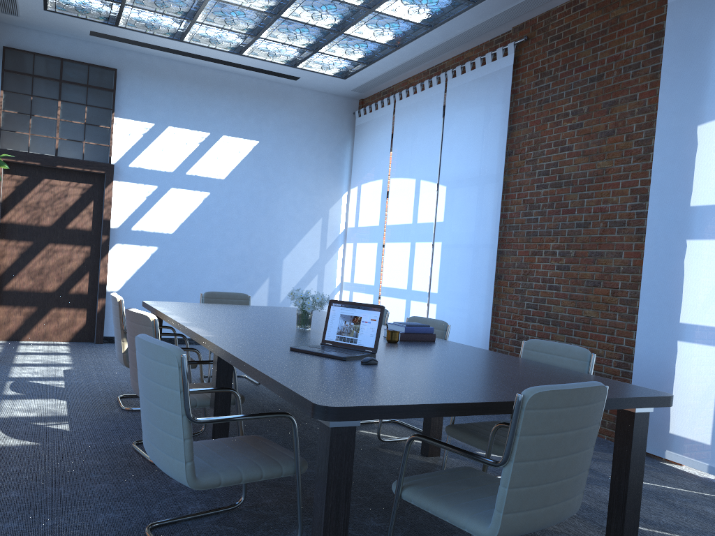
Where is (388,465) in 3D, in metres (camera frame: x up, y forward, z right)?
(-1.14, 4.10, 0.21)

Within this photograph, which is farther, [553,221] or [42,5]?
[42,5]

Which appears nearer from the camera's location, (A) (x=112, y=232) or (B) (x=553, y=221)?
(B) (x=553, y=221)

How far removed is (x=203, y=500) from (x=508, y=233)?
441 cm

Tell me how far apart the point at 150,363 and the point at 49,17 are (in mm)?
6681

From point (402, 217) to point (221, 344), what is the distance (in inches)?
210

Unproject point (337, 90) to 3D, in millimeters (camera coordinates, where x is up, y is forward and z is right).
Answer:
(3110, 9508, -306)

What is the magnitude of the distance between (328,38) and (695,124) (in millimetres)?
4412

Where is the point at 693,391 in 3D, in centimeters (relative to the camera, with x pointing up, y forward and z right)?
(-72, 450, 244)

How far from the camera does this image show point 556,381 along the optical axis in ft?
9.84

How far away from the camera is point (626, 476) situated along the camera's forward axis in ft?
9.43

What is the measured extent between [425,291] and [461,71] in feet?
8.75

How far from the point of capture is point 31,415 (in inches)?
182

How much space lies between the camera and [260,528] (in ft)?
9.74

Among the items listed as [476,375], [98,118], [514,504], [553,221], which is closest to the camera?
[514,504]

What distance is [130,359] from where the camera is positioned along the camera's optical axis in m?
3.96

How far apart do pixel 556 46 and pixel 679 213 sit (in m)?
2.32

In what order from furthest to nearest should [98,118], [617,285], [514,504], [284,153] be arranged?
[284,153], [98,118], [617,285], [514,504]

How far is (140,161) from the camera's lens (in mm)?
8552

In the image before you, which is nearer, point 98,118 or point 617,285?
point 617,285

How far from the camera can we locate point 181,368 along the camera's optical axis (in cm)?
239

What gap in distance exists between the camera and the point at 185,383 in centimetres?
237

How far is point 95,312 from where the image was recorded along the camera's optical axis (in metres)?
8.48
